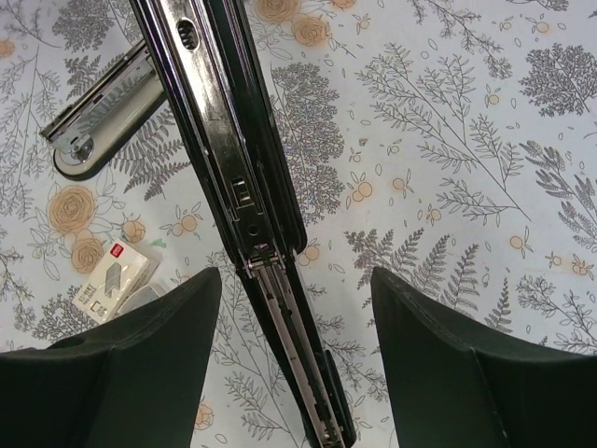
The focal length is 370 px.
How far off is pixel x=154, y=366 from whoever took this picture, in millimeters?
82
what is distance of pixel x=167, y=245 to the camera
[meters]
0.272
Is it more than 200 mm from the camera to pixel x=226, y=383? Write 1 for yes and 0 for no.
1
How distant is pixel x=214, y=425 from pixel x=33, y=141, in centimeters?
26.9
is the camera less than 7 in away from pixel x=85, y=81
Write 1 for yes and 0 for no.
0
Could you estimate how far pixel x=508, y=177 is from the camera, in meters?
0.256
